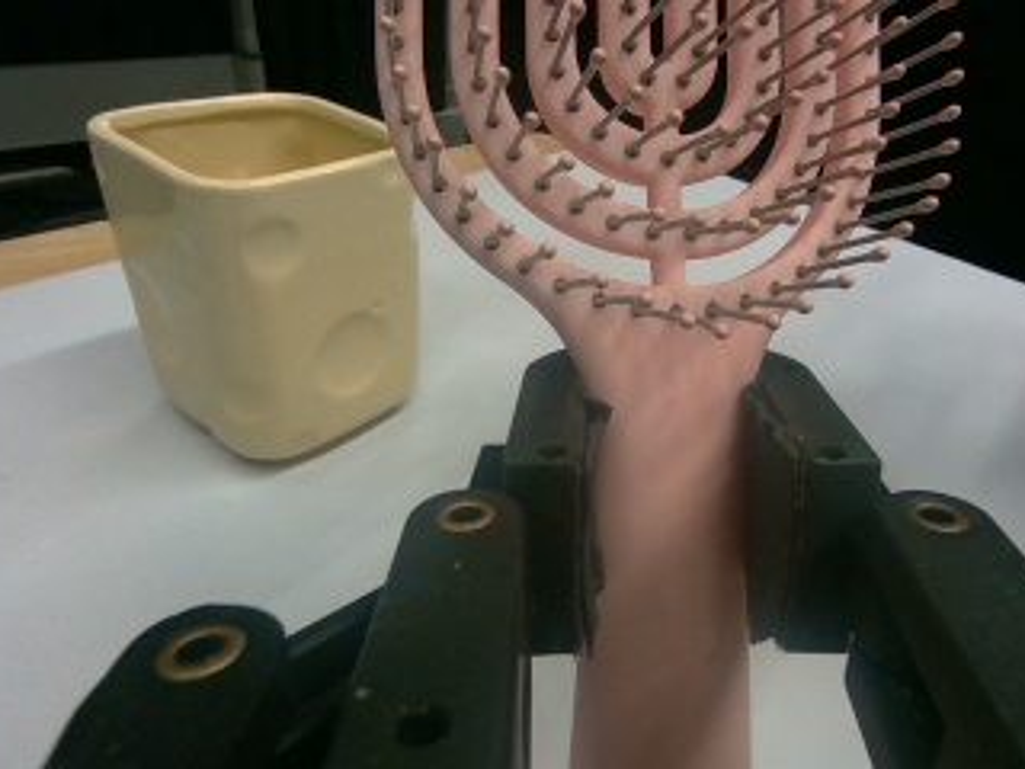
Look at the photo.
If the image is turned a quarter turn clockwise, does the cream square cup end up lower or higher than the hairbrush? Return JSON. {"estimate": "higher"}
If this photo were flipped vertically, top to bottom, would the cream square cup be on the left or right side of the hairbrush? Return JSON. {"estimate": "left"}
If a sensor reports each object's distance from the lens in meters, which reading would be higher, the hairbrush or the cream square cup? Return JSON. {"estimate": "the cream square cup"}
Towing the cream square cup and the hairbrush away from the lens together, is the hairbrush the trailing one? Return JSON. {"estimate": "yes"}
